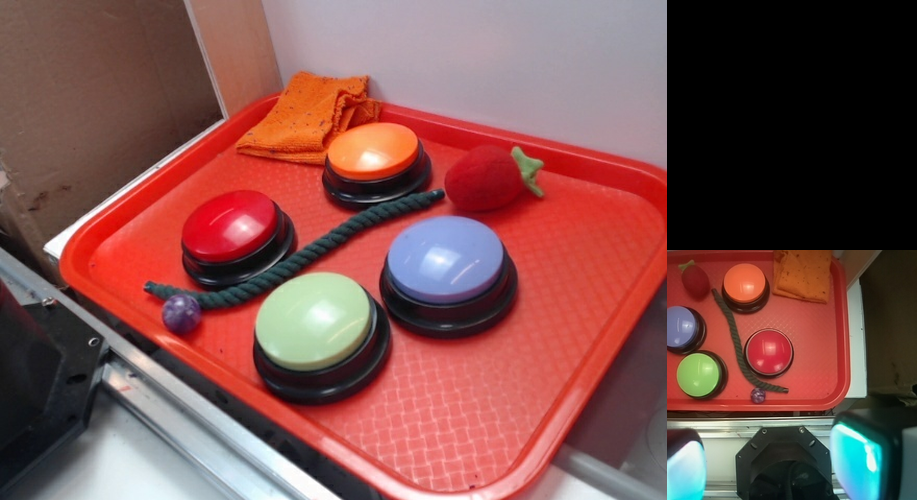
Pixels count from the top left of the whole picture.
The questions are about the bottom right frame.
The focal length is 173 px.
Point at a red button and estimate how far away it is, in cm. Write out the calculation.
Position in the image: (768, 351)
Opposite edges: (744, 353), (793, 353)
Size in pixels = 793 - 744 = 49 px
Actual size ~ 8.0 cm
Depth = focal length * actual size / size in pixels = 173 * 8.0 / 49 = 28.2 cm
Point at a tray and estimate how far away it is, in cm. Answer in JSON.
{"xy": [819, 344], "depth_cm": 31.0}
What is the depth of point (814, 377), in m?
0.305
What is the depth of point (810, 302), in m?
0.314
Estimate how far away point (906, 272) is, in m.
0.244
